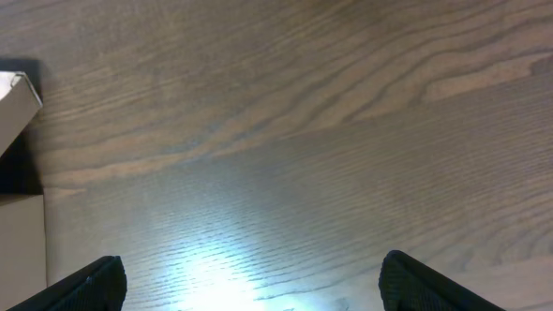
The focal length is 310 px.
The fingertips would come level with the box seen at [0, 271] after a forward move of 14 cm.
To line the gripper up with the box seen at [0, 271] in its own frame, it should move 23 cm left and 13 cm down.
